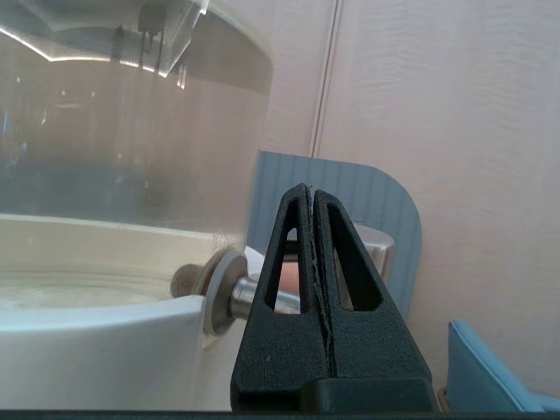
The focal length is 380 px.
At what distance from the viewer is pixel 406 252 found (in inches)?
38.74

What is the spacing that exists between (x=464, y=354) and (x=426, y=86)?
632mm

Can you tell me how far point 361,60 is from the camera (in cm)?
99.7

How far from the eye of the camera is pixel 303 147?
1050mm

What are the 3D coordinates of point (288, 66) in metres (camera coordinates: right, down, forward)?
(0.022, -0.391, 1.047)

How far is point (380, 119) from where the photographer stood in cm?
99.5

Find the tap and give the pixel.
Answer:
[381,248]

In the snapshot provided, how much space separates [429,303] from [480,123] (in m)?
0.466

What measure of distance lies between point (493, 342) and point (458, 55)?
0.718m

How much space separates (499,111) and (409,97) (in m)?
0.210

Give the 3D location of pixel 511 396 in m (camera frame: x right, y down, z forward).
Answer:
(0.354, 0.286, 0.581)

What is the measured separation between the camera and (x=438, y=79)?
953mm

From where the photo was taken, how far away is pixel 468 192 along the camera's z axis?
0.952m

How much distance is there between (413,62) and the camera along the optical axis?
0.965 metres

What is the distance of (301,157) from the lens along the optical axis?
1.036 metres
